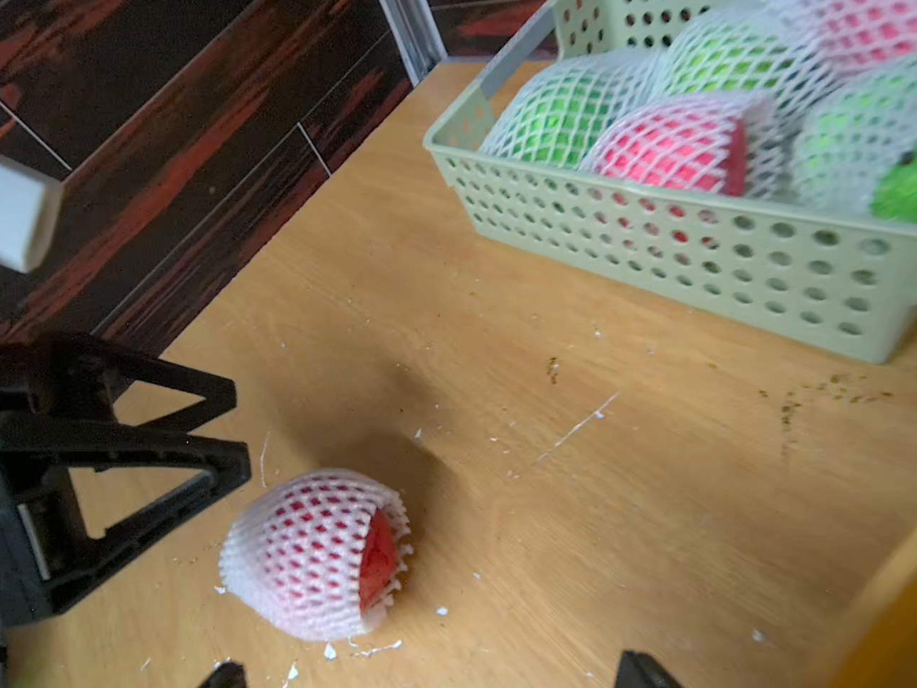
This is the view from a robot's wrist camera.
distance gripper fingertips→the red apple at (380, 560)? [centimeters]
14.1 centimeters
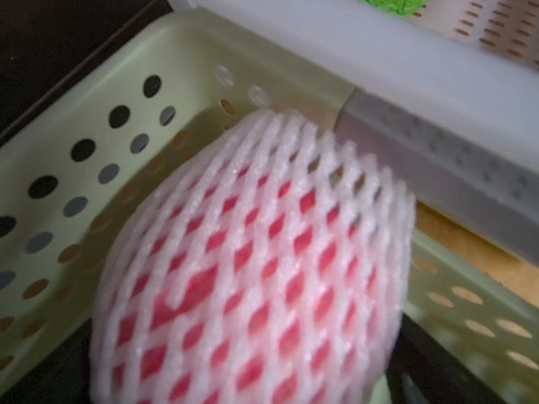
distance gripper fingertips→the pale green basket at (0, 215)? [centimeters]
7.7 centimeters
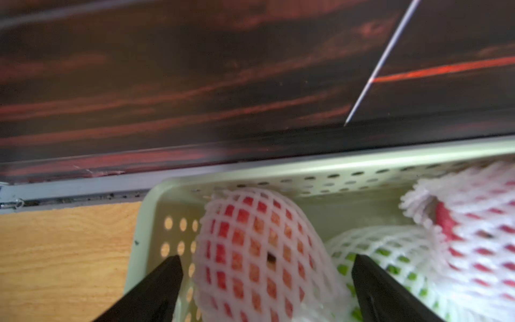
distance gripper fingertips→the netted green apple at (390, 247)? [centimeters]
7.6 centimeters
